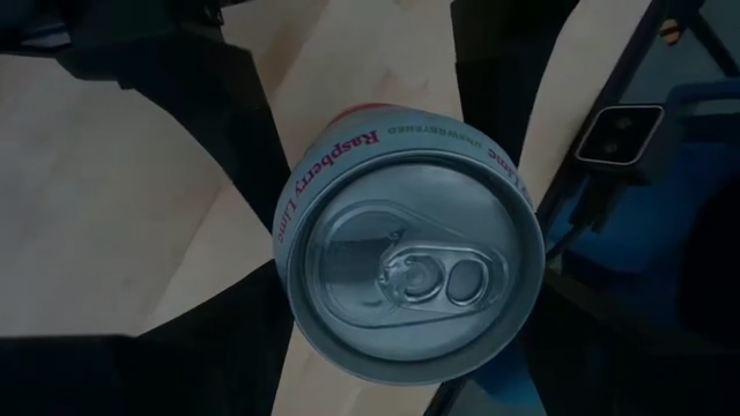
the white canned beverage vertical misalignment, end effector frame	up 2.0 cm
the white canned beverage range from camera	8.1 cm
